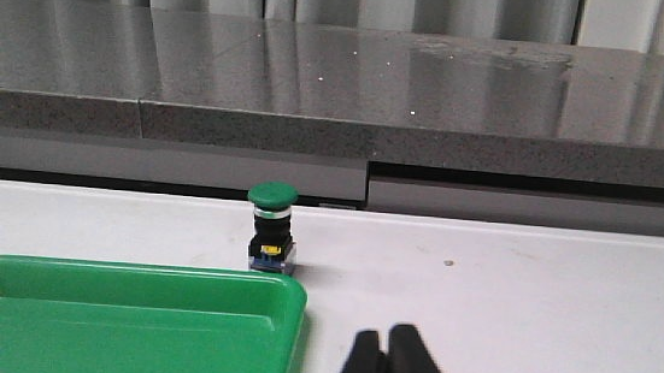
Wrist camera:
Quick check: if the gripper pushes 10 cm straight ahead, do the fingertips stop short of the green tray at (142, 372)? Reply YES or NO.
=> YES
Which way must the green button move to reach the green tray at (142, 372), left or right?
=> left
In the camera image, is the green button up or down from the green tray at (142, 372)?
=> up
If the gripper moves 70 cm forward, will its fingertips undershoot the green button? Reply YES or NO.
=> NO
